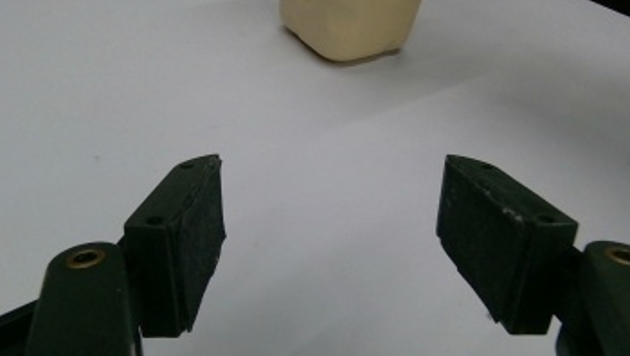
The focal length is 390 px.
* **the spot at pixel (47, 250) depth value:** 6.0 in
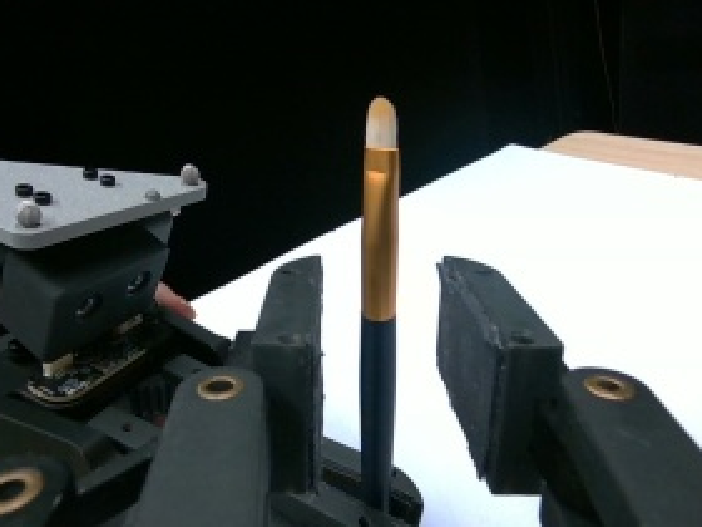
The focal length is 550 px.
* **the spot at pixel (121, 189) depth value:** 5.8 in
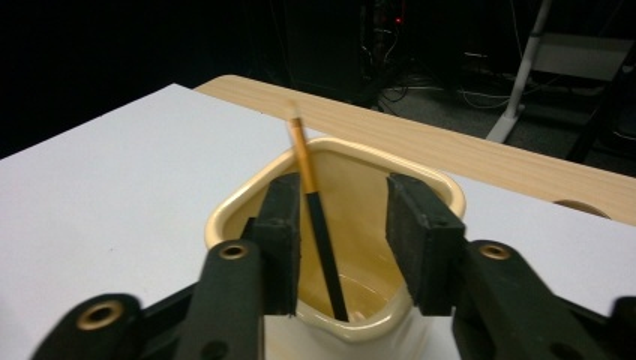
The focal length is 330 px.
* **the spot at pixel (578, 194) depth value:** 11.5 in
